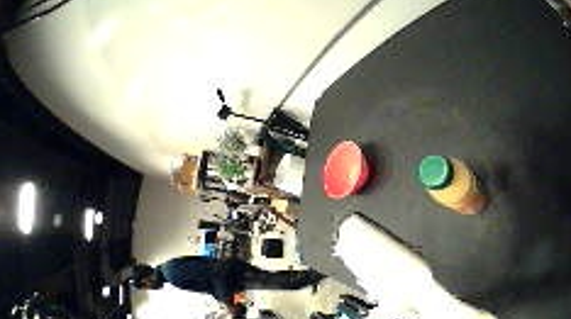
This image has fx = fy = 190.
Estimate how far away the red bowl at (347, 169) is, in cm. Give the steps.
Actual size ≈ 17.8 cm
Opposite edges: (346, 142), (346, 196)
Size in the image = 196 - 142 = 54 px
Depth = focal length · actual size / size in the image = 190 · 17.8 / 54 = 62.6 cm
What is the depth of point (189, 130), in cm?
174.6
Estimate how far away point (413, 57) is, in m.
0.464
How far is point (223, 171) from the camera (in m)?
1.638
